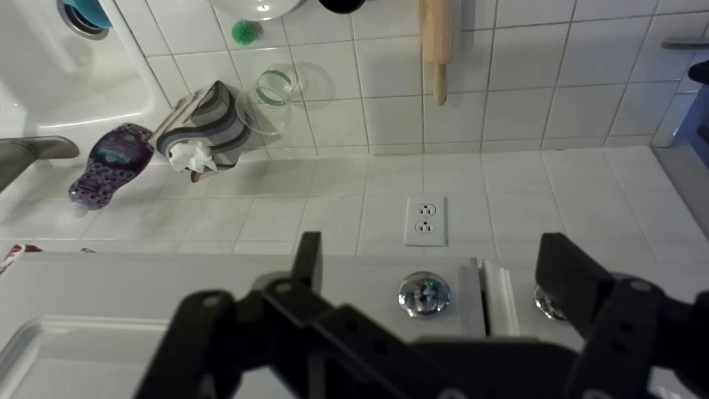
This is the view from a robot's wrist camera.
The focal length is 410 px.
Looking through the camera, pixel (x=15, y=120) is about 0.931 meters away.
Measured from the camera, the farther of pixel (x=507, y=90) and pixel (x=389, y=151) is pixel (x=389, y=151).
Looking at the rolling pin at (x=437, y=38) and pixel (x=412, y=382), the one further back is the rolling pin at (x=437, y=38).
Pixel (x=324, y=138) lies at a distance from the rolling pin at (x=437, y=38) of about 0.324 meters.
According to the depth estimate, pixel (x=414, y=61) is 0.696 meters from the camera.
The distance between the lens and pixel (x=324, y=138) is 0.844 meters.
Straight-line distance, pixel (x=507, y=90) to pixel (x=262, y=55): 0.437 meters.
